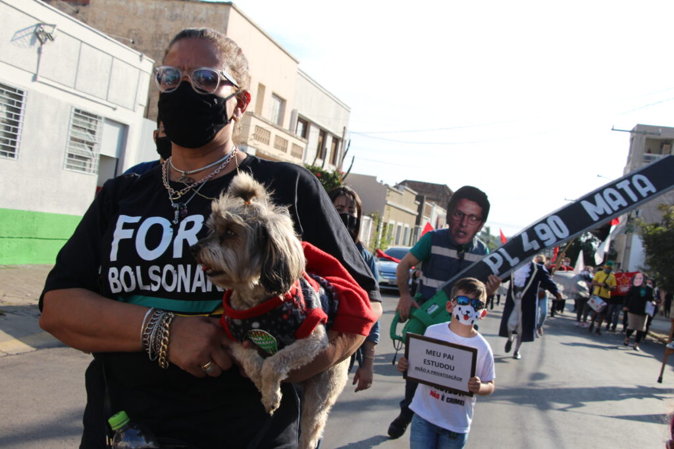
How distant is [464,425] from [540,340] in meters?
11.0

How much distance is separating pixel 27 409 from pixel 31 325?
9.81 ft

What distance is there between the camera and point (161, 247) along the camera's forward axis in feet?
5.65

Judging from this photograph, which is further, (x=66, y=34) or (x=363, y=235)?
(x=363, y=235)

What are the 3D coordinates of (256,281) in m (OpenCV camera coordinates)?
(-0.24, 0.17, 1.72)

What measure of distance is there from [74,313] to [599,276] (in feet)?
60.7

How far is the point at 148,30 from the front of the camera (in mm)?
19766

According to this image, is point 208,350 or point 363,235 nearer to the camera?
point 208,350

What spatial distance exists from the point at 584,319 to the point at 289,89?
49.3 feet

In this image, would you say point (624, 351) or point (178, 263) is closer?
point (178, 263)

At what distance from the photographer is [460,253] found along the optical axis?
18.1 ft

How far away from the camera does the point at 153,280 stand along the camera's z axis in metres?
1.72

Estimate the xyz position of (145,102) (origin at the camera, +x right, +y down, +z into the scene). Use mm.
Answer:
(-5011, -3198, 15023)

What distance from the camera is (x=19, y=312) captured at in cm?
803

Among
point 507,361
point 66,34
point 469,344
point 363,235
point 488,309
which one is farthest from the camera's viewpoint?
point 363,235

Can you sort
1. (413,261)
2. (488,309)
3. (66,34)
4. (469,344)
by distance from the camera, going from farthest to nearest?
(488,309) > (66,34) > (413,261) > (469,344)

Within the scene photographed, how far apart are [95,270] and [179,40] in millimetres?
816

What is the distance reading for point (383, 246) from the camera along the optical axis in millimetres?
37281

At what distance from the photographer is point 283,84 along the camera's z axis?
80.4 feet

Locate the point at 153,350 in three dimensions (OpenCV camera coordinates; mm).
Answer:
(-515, 353, 1617)

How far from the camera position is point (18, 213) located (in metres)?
11.7

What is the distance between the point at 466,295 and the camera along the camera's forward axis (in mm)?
4371

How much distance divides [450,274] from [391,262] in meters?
15.4
